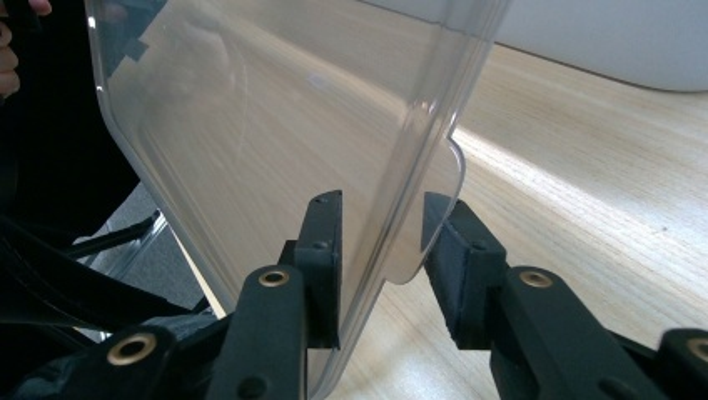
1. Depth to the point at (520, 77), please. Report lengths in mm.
It's about 161 mm away.
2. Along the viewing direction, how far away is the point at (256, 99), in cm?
Maybe 24.9 cm.
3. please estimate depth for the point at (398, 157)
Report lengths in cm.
It's roughly 17.4 cm from the lens.
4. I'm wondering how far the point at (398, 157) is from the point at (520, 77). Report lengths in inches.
My estimate is 2.5 in.
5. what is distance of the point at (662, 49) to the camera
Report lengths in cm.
Close to 11.2 cm.
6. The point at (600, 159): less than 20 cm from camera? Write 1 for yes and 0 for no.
1
